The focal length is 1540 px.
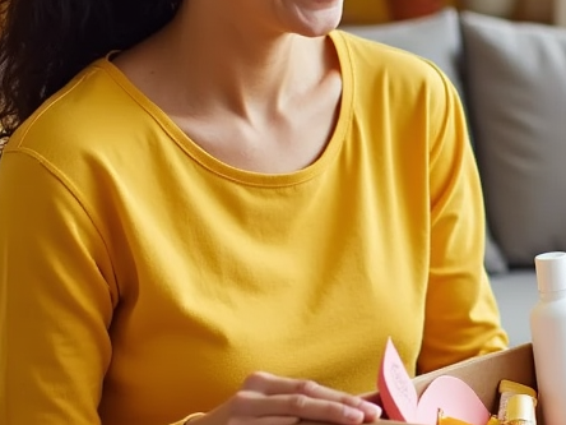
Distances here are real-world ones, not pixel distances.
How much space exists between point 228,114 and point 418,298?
9.0 inches

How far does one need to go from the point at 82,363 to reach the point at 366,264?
0.84 ft

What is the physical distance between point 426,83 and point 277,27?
198mm

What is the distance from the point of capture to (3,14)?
4.58 ft

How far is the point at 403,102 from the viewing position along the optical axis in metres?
1.39

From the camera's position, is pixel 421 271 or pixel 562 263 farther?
pixel 421 271

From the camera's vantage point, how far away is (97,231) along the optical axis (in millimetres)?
1189

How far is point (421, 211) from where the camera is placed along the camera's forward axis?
137 centimetres

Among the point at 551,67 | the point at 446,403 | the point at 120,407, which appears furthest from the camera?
the point at 551,67

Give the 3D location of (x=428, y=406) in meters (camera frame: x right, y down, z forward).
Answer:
(0.09, 0.13, 1.01)

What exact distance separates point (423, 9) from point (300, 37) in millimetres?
2818

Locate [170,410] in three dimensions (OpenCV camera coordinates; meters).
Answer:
(-0.09, 0.15, 1.23)

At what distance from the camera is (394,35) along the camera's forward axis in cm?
306

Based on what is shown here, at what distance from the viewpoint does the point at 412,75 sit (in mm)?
1404

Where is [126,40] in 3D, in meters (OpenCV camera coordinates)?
(-0.14, -0.15, 1.37)

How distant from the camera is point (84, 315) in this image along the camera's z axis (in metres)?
1.17

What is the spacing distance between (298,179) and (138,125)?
14 cm

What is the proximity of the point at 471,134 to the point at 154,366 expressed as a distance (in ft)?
6.19

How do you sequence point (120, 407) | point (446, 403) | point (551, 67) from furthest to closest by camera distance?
point (551, 67) > point (120, 407) > point (446, 403)

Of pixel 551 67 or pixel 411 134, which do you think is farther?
pixel 551 67

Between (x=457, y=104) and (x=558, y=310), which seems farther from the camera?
(x=457, y=104)

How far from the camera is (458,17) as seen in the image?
3171mm

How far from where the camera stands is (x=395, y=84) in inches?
54.9
